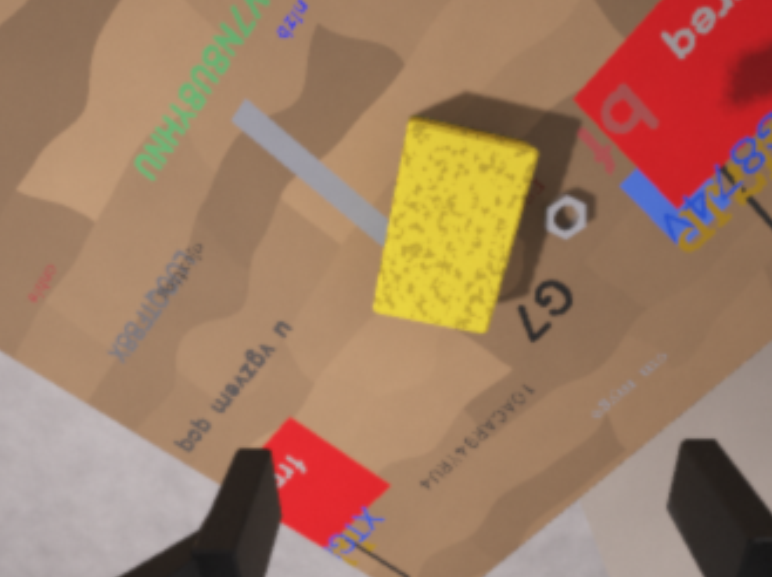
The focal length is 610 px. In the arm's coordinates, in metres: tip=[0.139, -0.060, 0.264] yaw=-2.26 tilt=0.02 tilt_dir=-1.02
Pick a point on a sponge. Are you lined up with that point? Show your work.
Sponge: pixel (451, 223)
Where the gripper would land: (437, 238)
Gap right in the picture ~ 0.006 m
Gap up in the picture ~ 0.006 m
Picture right, in the arm's axes = (cos(yaw), sin(yaw)) = (cos(-2.26), sin(-2.26)) = (-0.636, -0.772)
Picture up, in the arm's axes = (-sin(yaw), cos(yaw)) = (0.772, -0.636)
Move = gap right * picture right + gap up * picture up = 0.006 * (-0.636, -0.772) + 0.006 * (0.772, -0.636) = (0.001, -0.008) m
Goal = tip + move = (0.139, -0.060) + (0.001, -0.008) = (0.140, -0.068) m
Length of the move = sqrt(0.001**2 + (-0.008)**2) = 0.008 m
Lined up (within 0.02 m)? 0.008 < 0.02, so yes
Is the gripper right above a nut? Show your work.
Nut: pixel (576, 219)
Where the gripper would land: (437, 238)
Gap right in the picture ~ 0.073 m
Gap up in the picture ~ -0.001 m
Picture right, in the arm's axes = (cos(yaw), sin(yaw)) = (cos(-2.26), sin(-2.26)) = (-0.636, -0.772)
Picture up, in the arm's axes = (-sin(yaw), cos(yaw)) = (0.772, -0.636)
Move = gap right * picture right + gap up * picture up = 0.073 * (-0.636, -0.772) + (-0.001) * (0.772, -0.636) = (-0.047, -0.056) m
Goal = tip + move = (0.139, -0.060) + (-0.047, -0.056) = (0.092, -0.116) m
Length of the move = sqrt((-0.047)**2 + (-0.056)**2) = 0.073 m
Lined up (within 0.02 m)? 0.073 >= 0.02, so no
